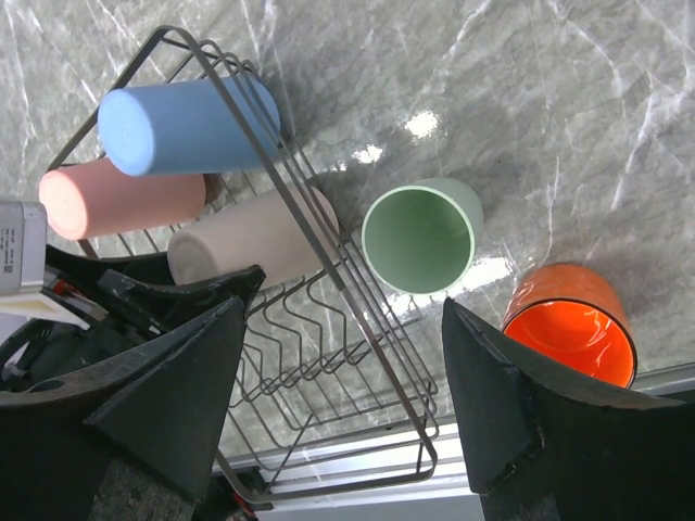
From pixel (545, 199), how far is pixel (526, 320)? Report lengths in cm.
Between pixel (545, 199) and pixel (526, 320), the distance is 10.3 cm.
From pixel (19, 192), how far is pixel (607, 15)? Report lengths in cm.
Between pixel (19, 192) and pixel (607, 15), the distance is 79.0 cm.
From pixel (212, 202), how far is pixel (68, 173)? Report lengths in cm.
Between pixel (212, 202) and pixel (68, 173), the distance is 15.9 cm.
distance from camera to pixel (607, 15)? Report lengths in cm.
The distance between the lens and pixel (607, 15) is 28.9 cm.
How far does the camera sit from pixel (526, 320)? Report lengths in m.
From the viewpoint of this photo, pixel (526, 320) is 0.363 m away.
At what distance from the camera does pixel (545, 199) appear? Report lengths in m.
Along the camera's viewing axis, pixel (545, 199) is 0.342 m out.
